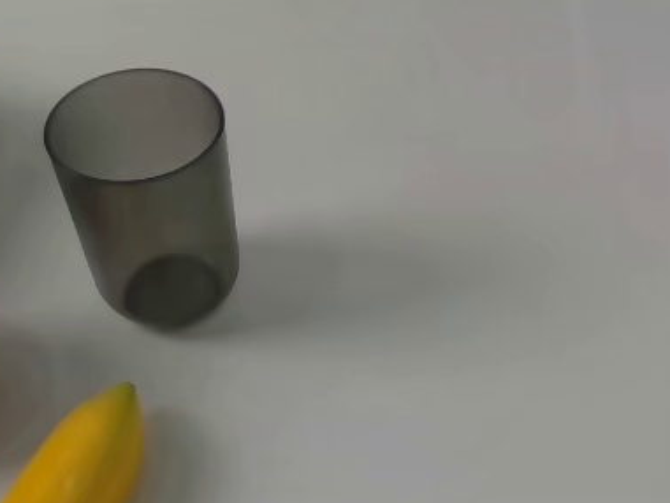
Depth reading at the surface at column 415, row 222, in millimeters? Approximately 510 millimeters.
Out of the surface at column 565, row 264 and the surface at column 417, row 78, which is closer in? The surface at column 565, row 264.
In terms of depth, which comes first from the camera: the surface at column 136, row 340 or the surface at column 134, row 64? The surface at column 136, row 340.
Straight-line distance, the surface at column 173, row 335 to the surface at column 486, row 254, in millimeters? Approximately 149 millimeters.
